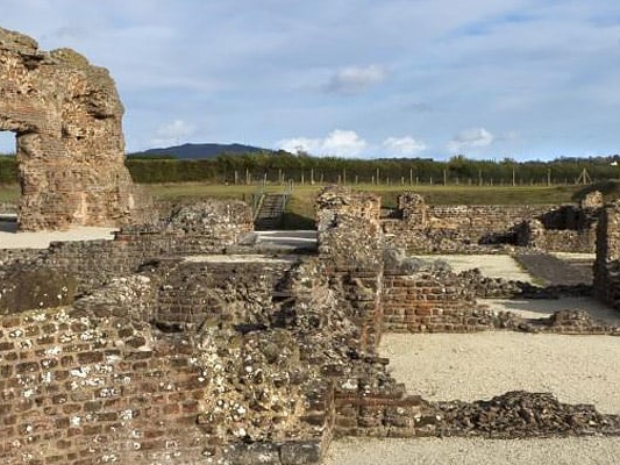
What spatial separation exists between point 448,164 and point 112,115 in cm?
4132

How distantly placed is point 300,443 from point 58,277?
97.1 inches

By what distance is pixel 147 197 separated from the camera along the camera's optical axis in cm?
3471

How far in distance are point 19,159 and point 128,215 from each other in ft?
16.2

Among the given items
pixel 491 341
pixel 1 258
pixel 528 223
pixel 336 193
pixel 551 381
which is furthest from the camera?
pixel 528 223

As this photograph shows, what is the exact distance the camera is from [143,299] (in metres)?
11.6

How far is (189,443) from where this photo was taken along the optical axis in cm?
689

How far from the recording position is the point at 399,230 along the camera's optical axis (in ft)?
112

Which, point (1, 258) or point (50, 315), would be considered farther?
point (1, 258)

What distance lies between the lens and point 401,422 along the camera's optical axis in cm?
833

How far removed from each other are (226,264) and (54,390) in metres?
7.31

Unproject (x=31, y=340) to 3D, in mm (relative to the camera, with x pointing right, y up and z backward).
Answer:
(-1851, -718, -5953)

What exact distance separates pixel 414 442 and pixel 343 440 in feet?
2.06

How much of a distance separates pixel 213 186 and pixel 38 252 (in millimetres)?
39389

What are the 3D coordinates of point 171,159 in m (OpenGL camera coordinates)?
(-9.50, 4.99, -62.04)

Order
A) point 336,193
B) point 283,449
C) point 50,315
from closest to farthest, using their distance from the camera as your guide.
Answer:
1. point 50,315
2. point 283,449
3. point 336,193

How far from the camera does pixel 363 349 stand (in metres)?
11.2

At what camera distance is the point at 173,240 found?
16.4m

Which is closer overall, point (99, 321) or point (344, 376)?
point (99, 321)

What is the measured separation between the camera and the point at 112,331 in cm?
642

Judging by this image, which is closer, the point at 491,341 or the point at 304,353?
the point at 304,353

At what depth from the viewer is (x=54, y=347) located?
6.08 m

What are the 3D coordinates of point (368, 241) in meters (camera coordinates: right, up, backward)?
(0.90, -0.14, -14.43)
